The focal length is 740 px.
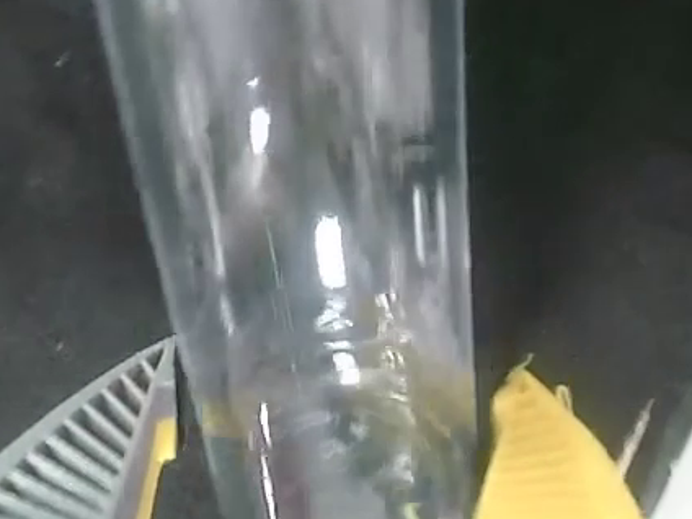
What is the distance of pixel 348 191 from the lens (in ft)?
0.338

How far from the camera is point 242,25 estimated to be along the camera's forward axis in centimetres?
9.7

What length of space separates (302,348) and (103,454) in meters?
0.032

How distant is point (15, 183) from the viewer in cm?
12.3

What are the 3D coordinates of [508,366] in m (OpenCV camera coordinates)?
(0.030, 0.020, 0.145)

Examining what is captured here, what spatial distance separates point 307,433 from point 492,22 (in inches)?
2.73

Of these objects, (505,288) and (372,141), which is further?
(505,288)

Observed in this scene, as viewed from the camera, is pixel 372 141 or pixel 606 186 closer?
pixel 372 141

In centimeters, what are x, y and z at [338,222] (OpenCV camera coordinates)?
(-0.1, -0.5, 10.4)

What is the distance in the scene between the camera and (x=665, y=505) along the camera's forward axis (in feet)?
0.509

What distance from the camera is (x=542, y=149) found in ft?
0.420

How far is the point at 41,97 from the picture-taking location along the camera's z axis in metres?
0.117

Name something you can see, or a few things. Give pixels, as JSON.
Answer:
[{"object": "clear bottle", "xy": [283, 170]}]

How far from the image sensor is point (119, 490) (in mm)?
94

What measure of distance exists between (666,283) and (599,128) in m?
0.032

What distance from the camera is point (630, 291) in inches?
5.50

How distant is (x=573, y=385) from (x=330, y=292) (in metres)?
0.064
